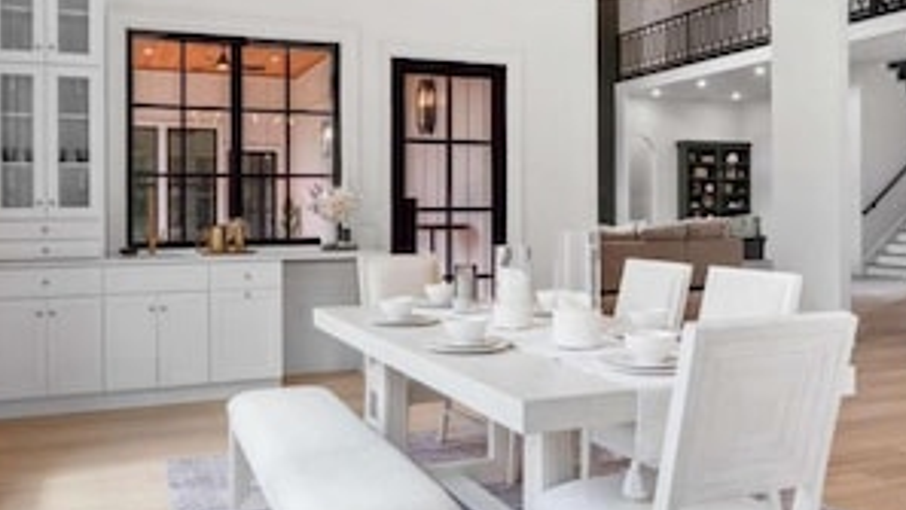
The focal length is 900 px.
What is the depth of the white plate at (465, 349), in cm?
258.8
